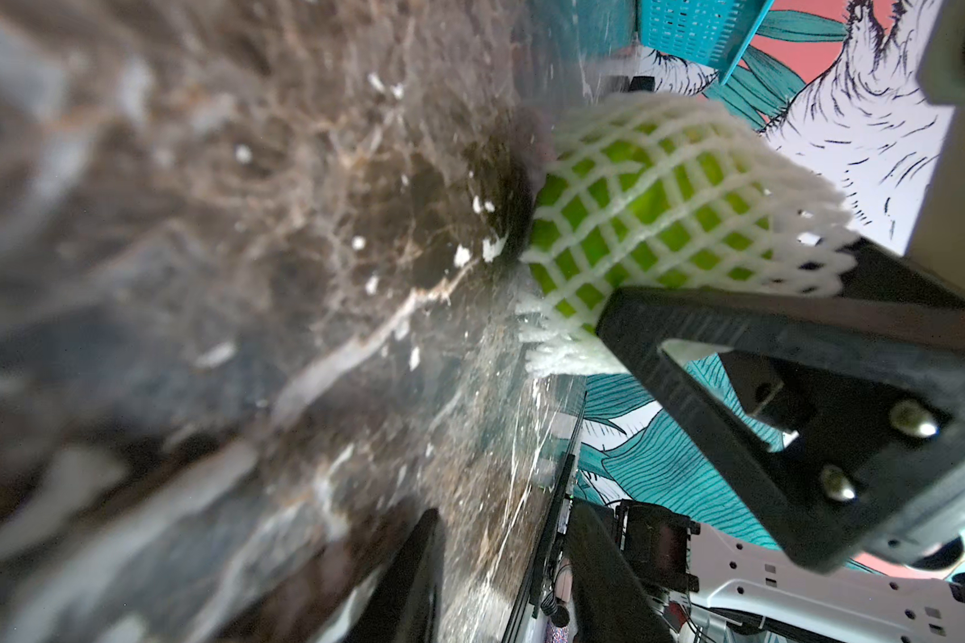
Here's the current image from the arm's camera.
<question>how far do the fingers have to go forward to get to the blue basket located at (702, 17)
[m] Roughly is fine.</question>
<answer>0.36 m</answer>
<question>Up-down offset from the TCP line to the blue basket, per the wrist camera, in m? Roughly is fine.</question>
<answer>up by 0.15 m</answer>
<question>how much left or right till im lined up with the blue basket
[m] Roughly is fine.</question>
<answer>right by 0.18 m</answer>
